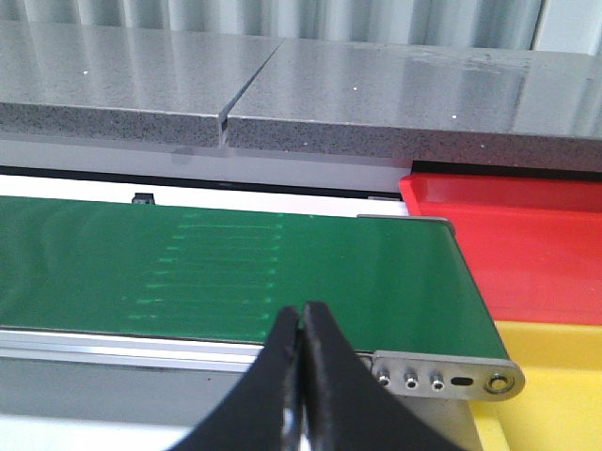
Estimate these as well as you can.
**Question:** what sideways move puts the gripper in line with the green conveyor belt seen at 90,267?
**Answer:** left 14.1 cm

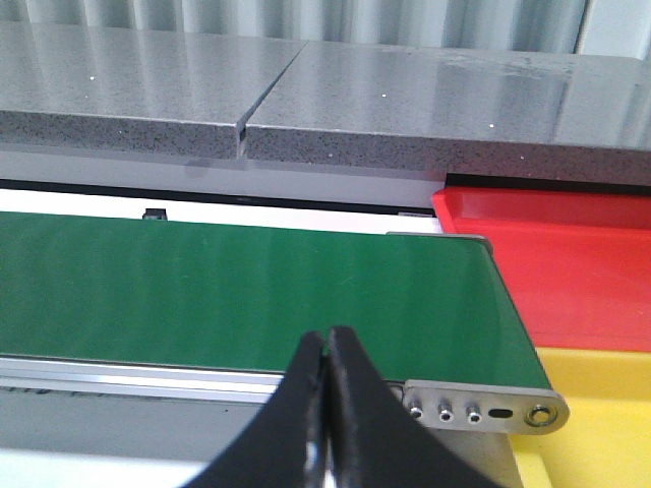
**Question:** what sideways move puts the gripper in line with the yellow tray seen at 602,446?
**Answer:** right 16.4 cm

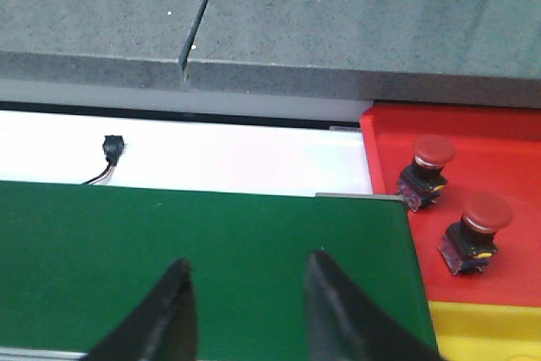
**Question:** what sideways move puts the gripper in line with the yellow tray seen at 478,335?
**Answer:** right 18.8 cm

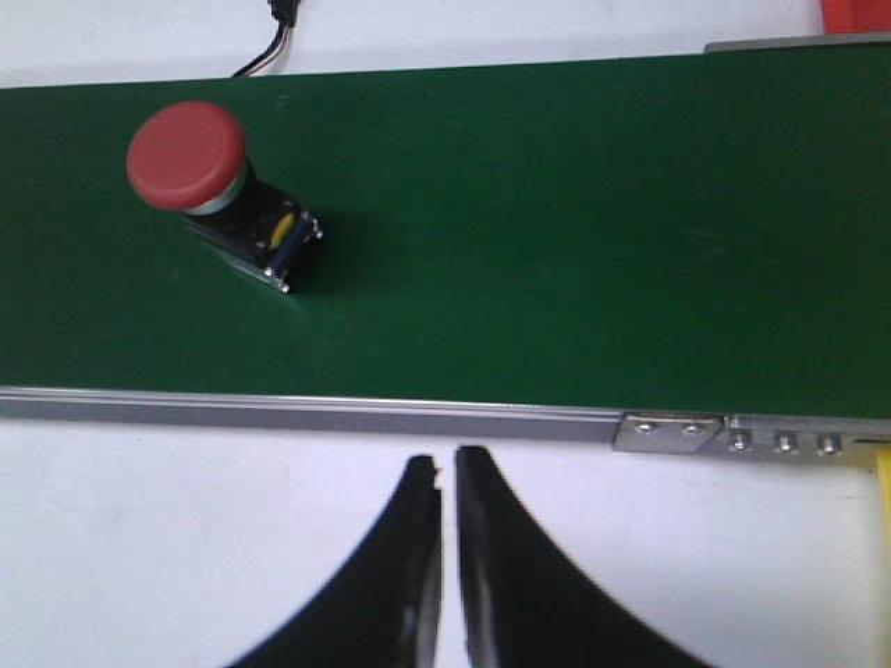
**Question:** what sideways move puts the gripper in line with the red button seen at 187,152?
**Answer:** left 7.9 cm

